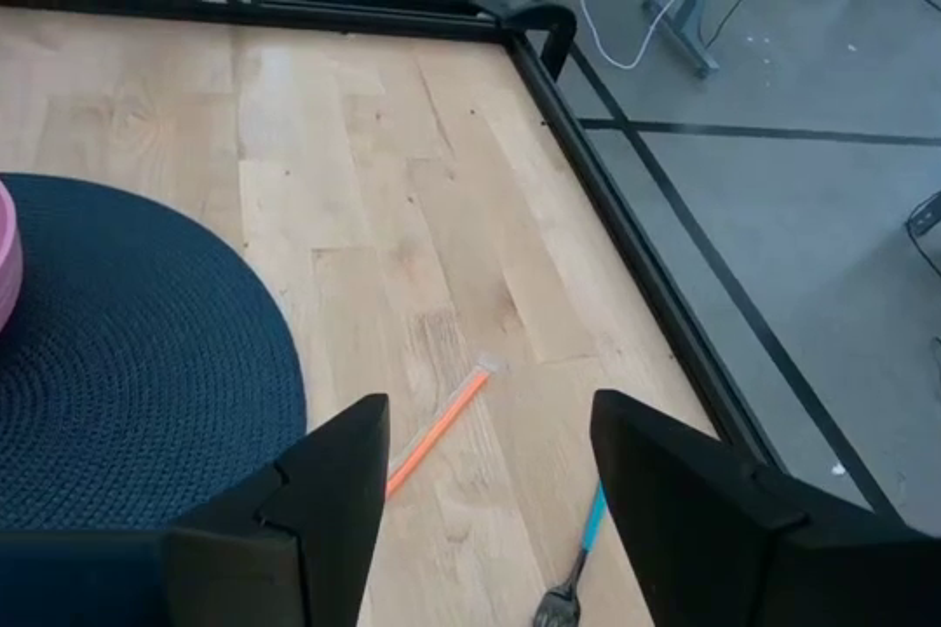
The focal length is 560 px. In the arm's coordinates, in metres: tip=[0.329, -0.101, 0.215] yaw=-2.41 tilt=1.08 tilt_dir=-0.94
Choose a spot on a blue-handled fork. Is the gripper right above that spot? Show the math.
Blue-handled fork: pixel (560, 601)
Where the gripper would land: below the image
Gap right in the image: about 0.098 m
Gap up in the image: about 0.022 m
Image right, in the arm's axes = (cos(yaw), sin(yaw)) = (cos(-2.41), sin(-2.41)) = (-0.744, -0.668)
Image up, in the arm's axes = (-sin(yaw), cos(yaw)) = (0.668, -0.744)
Move = gap right * image right + gap up * image up = 0.098 * (-0.744, -0.668) + 0.022 * (0.668, -0.744) = (-0.058, -0.082) m
New position = tip + move = (0.329, -0.101) + (-0.058, -0.082) = (0.271, -0.183) m
Distance to move = sqrt((-0.058)^2 + (-0.082)^2) = 0.100 m
Lined up (within 0.02 m)? 0.100 >= 0.02, so no
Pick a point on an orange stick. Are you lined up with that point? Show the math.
Orange stick: pixel (436, 432)
Where the gripper would land: below the image
Gap right in the image: about 0.029 m
Gap up in the image: about 0.113 m
Image right, in the arm's axes = (cos(yaw), sin(yaw)) = (cos(-2.41), sin(-2.41)) = (-0.744, -0.668)
Image up, in the arm's axes = (-sin(yaw), cos(yaw)) = (0.668, -0.744)
Move = gap right * image right + gap up * image up = 0.029 * (-0.744, -0.668) + 0.113 * (0.668, -0.744) = (0.054, -0.103) m
New position = tip + move = (0.329, -0.101) + (0.054, -0.103) = (0.383, -0.204) m
Distance to move = sqrt(0.054^2 + (-0.103)^2) = 0.116 m
Lined up (within 0.02 m)? 0.116 >= 0.02, so no
